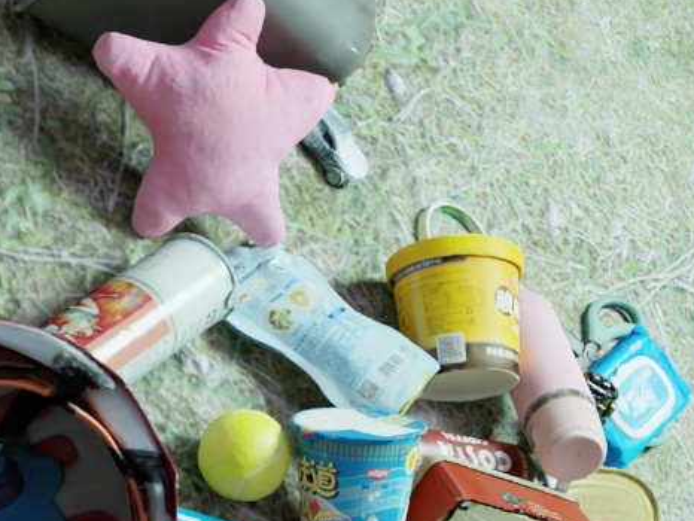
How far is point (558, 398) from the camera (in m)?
1.16
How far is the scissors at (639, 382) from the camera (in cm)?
137.8
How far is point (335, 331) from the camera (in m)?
1.05
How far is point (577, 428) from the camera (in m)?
1.22
